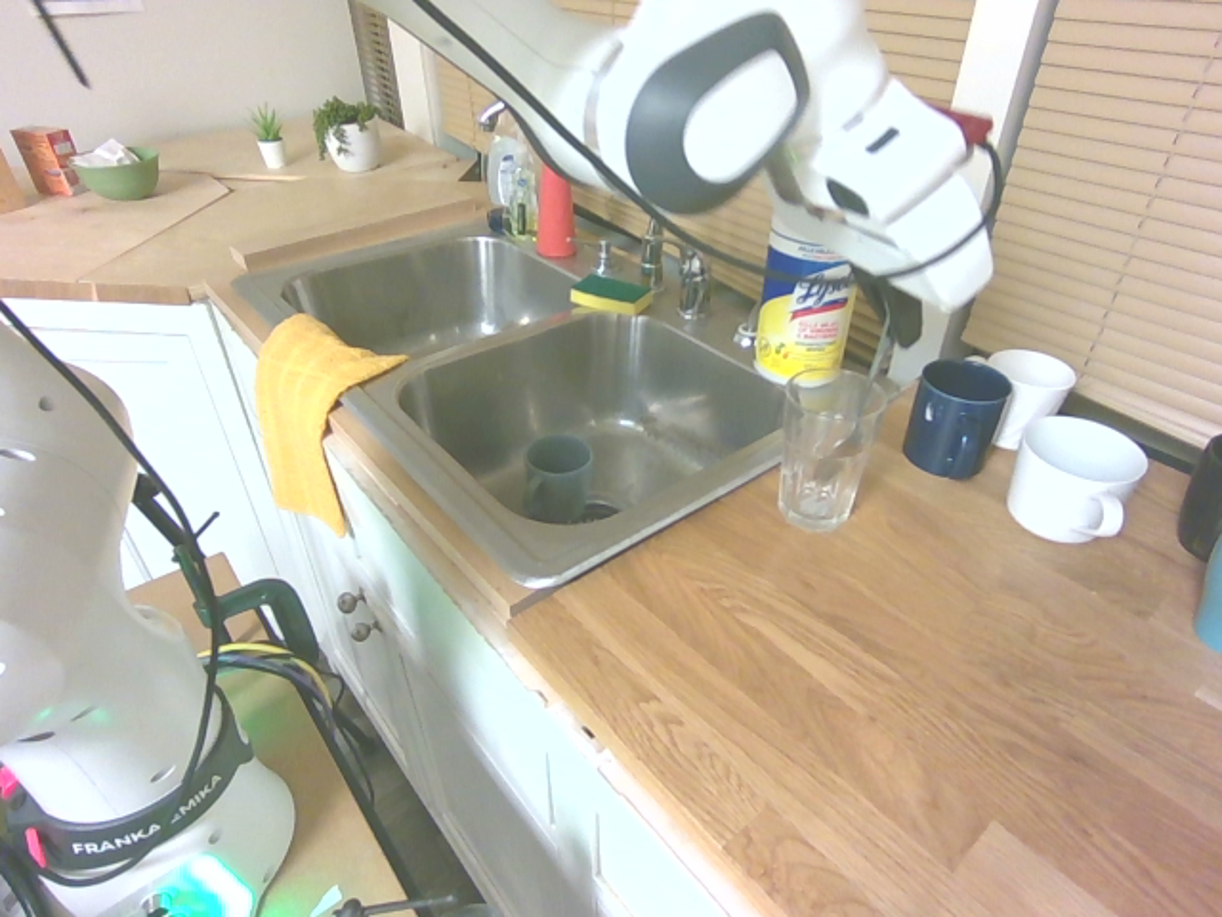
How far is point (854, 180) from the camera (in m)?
0.420
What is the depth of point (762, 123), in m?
0.381
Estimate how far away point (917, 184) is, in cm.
40.9
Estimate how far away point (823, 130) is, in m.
0.427
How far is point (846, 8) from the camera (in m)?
0.390
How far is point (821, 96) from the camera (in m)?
0.414
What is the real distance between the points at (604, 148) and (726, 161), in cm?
6.6
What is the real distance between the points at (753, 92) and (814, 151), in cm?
8.1
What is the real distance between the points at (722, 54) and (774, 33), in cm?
2.9
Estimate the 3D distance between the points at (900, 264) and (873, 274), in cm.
6.7
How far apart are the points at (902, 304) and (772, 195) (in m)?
0.130
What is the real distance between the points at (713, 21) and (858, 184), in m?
0.120
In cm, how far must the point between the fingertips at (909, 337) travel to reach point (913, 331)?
1.5
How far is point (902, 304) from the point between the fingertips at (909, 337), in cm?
5.1
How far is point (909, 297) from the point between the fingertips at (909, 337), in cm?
5.3
